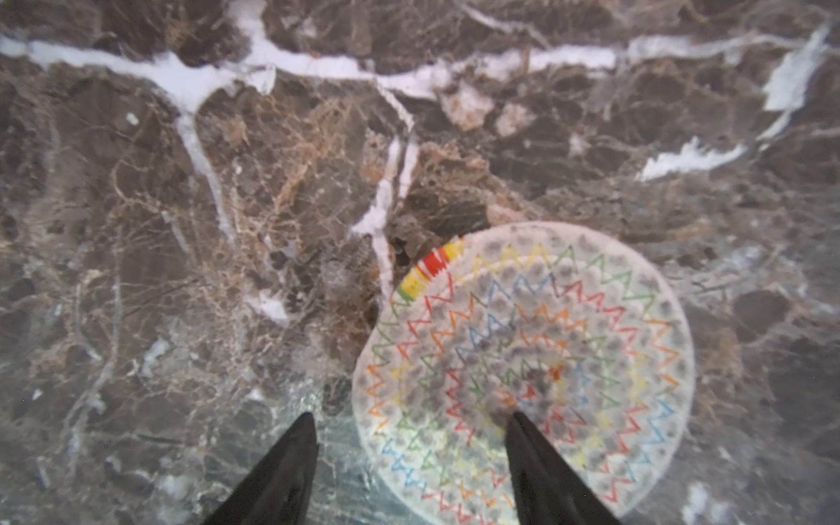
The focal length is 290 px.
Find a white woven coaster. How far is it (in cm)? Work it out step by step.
Location: (523, 364)
Endpoints: (353, 385), (694, 361)
Apparent span = sqrt((694 - 353)^2 + (385 - 361)^2) = 342 px
Actual span ≈ 10.5 cm
Depth = focal length * actual span / apparent span = 290 * 10.5 / 342 = 8.9 cm
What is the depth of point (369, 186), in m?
0.090
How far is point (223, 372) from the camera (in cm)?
10.3
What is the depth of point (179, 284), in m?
0.098
